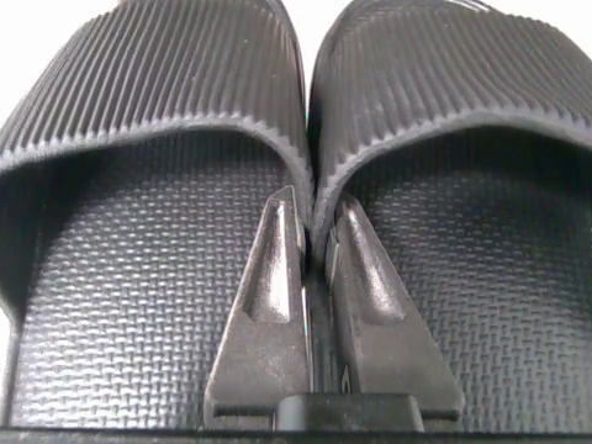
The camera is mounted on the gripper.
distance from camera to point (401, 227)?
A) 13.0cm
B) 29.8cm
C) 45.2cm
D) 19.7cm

A)

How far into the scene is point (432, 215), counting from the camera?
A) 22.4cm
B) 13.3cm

B)

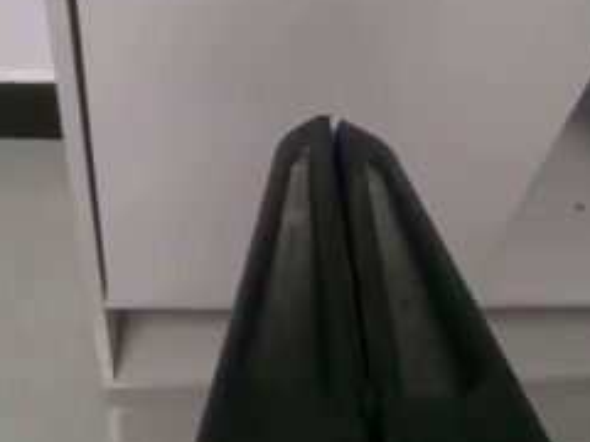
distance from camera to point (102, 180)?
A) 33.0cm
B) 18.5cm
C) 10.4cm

A)

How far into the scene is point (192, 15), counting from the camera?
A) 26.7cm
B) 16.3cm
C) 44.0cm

A)

